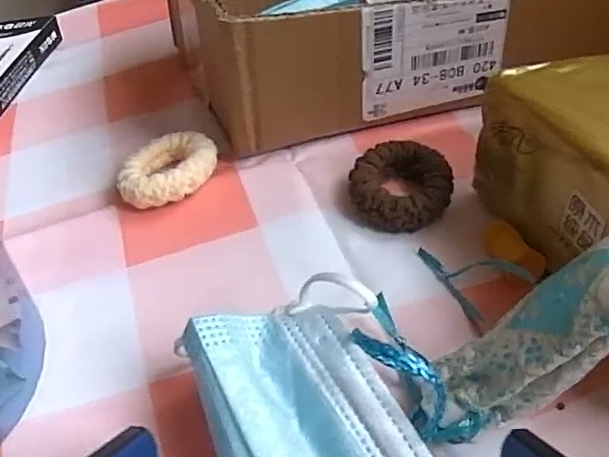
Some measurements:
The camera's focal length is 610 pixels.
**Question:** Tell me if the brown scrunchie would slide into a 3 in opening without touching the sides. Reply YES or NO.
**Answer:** YES.

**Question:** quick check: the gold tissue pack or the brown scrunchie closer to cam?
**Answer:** The gold tissue pack.

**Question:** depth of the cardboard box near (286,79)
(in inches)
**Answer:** About 9.5 in.

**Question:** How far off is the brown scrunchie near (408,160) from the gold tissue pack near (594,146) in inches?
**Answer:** About 3.5 in.

